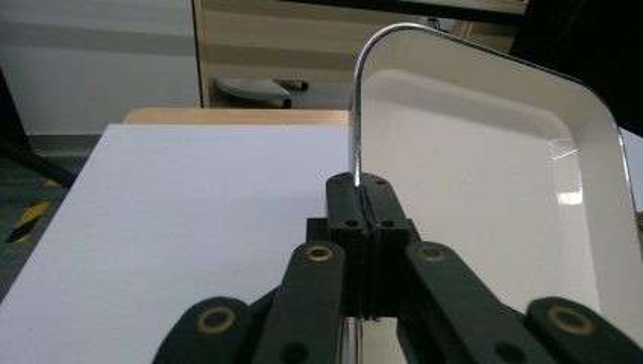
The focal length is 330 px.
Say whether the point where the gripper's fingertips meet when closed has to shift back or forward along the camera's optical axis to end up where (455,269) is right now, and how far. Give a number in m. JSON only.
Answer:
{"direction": "back", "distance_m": 0.046}

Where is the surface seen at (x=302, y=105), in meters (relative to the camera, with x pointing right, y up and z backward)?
(-0.111, 0.460, -1.998)

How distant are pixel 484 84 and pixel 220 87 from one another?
6.099 feet

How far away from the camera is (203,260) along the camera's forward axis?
23.2 centimetres

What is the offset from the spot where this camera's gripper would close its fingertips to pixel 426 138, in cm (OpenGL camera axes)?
(5.0, 3.1, -7.6)

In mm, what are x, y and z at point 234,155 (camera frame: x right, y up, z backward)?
(-92, 27, -351)

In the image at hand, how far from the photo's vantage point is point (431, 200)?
0.573 feet

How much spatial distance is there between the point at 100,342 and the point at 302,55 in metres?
1.352

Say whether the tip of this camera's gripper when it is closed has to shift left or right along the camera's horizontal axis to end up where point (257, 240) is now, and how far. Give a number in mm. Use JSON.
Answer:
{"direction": "left", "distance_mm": 60}

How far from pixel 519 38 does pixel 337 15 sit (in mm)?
718

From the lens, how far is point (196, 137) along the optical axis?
1.210ft

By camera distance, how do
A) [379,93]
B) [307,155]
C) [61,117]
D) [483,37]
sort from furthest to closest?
[483,37], [61,117], [307,155], [379,93]

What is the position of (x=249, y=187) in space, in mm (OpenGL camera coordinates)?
(-67, -6, -308)

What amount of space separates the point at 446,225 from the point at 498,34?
5.449 feet

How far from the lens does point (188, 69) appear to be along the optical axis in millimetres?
1269

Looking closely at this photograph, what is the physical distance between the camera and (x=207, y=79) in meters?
1.333

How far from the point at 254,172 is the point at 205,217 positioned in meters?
0.078

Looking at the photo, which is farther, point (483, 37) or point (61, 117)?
point (483, 37)

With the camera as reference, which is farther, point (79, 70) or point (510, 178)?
point (79, 70)

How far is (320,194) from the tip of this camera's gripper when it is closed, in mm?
201

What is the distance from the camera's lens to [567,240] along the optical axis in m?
0.195

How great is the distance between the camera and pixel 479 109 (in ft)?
0.687

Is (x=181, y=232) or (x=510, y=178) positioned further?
(x=181, y=232)

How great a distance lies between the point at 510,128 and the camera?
0.695 feet

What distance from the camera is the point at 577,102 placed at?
217mm

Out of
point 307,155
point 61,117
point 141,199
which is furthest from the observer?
point 61,117

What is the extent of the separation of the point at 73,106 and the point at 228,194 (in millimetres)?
1326
